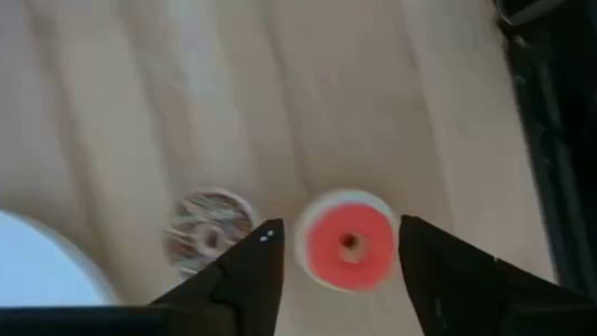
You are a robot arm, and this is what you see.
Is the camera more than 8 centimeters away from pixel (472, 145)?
Yes

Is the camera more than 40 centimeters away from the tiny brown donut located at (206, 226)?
No

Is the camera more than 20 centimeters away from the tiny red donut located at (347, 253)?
No

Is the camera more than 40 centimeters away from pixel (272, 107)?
No

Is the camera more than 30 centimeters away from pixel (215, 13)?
No

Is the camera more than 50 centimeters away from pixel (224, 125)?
No

